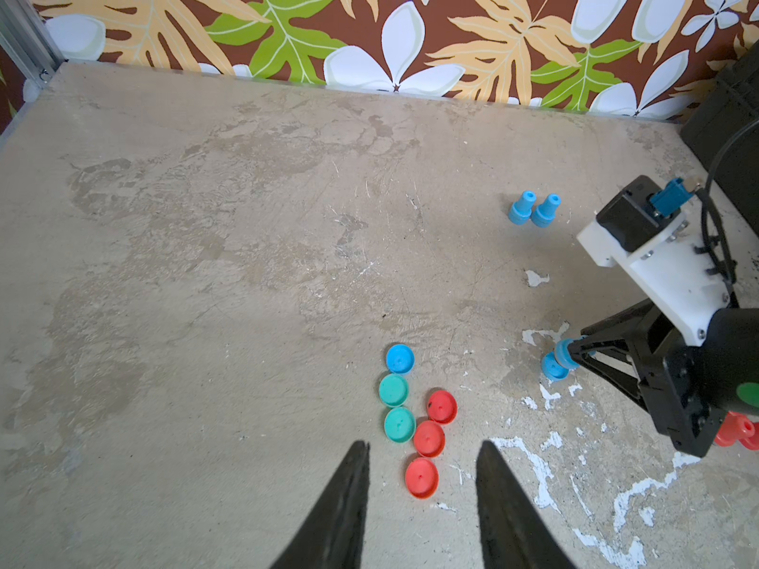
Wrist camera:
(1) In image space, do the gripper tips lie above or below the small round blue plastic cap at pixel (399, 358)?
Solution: below
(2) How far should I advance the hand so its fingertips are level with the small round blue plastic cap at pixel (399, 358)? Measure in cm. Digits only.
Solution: 17.0
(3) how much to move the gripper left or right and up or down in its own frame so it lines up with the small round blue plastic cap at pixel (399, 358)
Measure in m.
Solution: 0.024 to the left, 0.106 down
